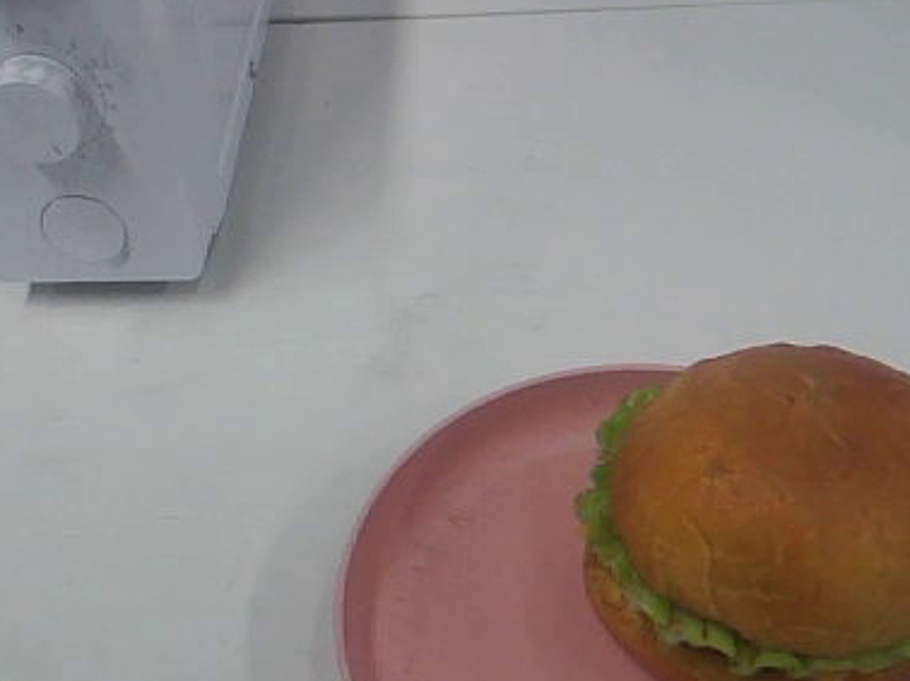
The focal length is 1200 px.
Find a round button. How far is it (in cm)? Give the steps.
Location: (78, 227)
Edge pixels: (42, 228), (126, 228)
Size in pixels = 126 − 42 = 84 px
Real size ≈ 3.7 cm
Depth = focal length × real size ÷ size in pixels = 1200 × 3.7 ÷ 84 = 52.9 cm
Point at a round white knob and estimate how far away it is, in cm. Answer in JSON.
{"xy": [42, 119], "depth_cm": 45.1}
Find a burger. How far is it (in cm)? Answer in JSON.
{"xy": [786, 506], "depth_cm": 32.4}
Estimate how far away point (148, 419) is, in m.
0.498
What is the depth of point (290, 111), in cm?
64.3
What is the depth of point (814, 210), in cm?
56.0
